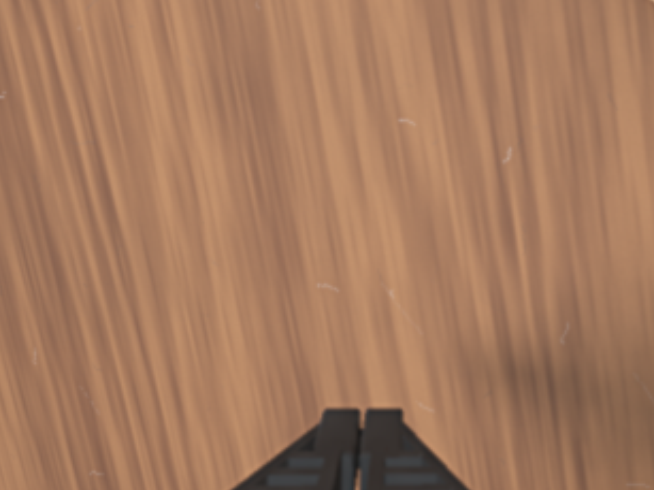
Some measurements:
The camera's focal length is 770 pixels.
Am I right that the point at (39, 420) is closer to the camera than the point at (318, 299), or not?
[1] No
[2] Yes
1
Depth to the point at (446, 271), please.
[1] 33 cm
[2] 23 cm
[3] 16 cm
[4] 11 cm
2
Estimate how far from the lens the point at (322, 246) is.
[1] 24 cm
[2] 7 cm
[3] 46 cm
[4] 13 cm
1
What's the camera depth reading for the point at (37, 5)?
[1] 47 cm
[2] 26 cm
2
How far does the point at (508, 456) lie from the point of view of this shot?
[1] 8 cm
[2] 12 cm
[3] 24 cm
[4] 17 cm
3
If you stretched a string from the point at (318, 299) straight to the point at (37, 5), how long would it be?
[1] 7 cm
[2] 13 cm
2
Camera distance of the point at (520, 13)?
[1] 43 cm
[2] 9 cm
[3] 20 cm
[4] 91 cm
3
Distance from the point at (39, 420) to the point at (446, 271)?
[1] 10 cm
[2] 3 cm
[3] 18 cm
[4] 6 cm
3
